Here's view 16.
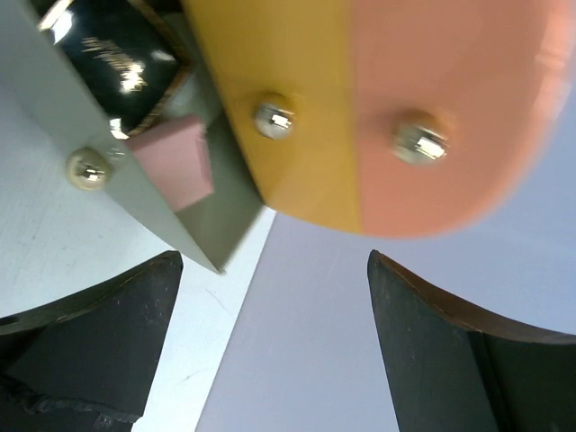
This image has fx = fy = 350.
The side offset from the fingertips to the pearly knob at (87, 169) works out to 0.10 m to the left.
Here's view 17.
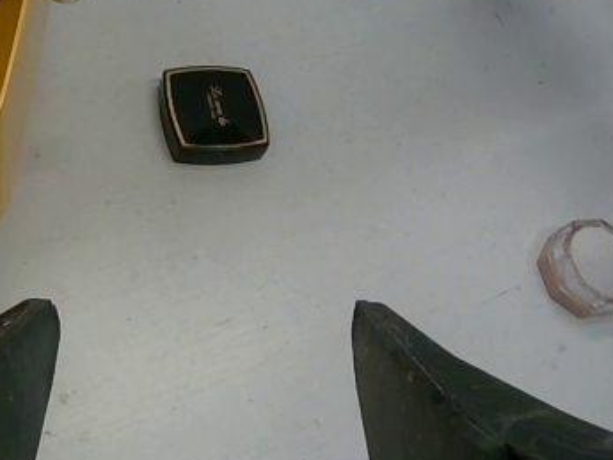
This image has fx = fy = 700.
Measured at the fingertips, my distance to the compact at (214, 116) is 0.32 m.
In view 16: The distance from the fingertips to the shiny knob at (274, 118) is 0.08 m.
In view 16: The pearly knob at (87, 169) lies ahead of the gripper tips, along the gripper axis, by 0.05 m.
